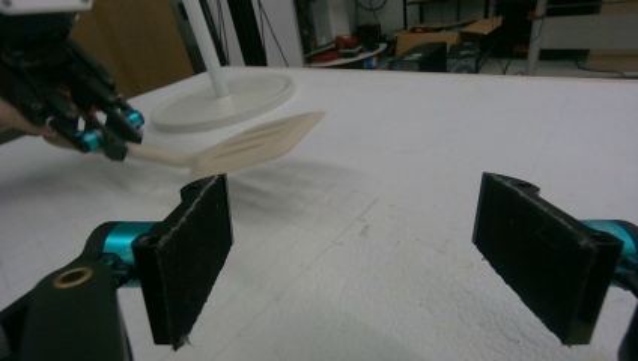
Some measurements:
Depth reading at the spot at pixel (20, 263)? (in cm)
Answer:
It's 22.8 centimetres away.
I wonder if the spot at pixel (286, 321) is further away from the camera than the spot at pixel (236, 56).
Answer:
No.
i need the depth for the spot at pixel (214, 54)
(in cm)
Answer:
That's 44.2 centimetres.
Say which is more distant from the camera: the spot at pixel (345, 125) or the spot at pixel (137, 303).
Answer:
The spot at pixel (345, 125) is further away.
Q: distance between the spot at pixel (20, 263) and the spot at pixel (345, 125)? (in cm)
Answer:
Close to 27.9 centimetres.
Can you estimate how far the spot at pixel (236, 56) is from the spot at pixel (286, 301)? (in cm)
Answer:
Just about 173.7 centimetres.
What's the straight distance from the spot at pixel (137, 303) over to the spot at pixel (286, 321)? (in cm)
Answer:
approx 8.7 centimetres
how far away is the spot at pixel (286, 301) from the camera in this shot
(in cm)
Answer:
15.6 centimetres or so.
